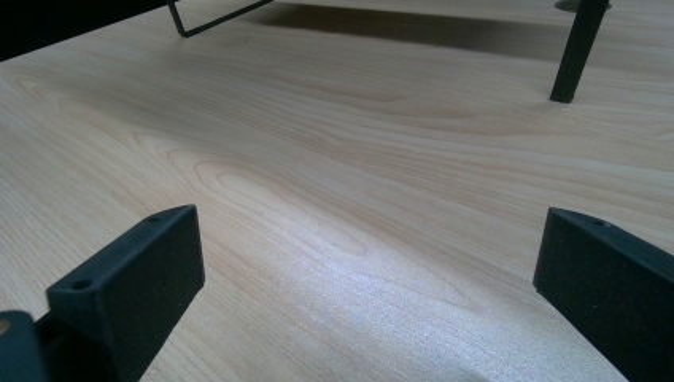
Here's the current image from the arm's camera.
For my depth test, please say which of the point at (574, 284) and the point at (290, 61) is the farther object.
The point at (290, 61).
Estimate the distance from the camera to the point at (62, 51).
Around 0.524 m.
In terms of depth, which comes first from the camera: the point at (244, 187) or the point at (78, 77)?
The point at (244, 187).
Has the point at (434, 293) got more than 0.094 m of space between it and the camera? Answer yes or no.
Yes.
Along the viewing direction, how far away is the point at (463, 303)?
Around 0.167 m.
